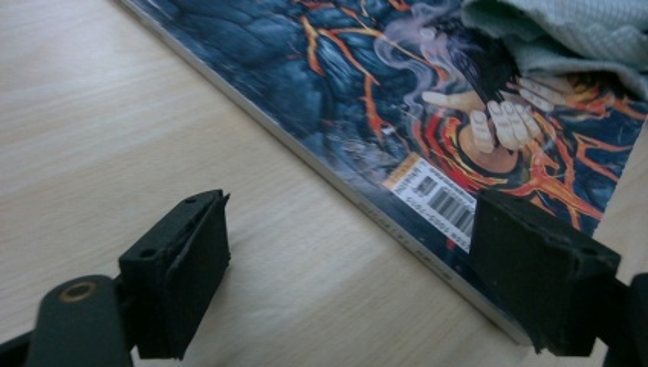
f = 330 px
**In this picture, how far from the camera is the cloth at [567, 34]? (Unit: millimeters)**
Around 155 mm.

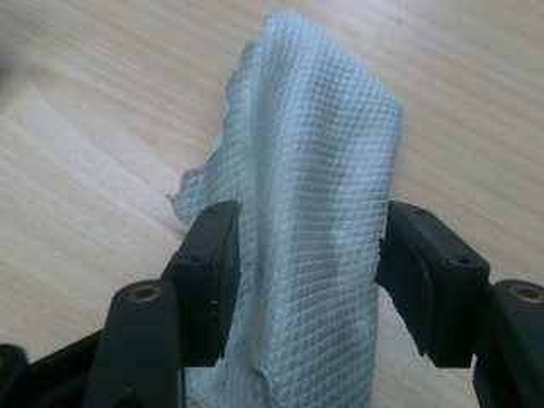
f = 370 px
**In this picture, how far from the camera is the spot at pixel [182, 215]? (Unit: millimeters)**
Around 130 mm.

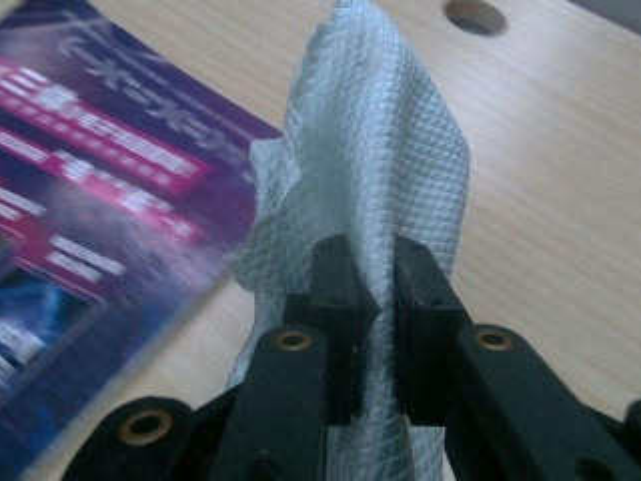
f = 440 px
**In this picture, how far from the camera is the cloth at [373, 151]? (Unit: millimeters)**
Around 96 mm.

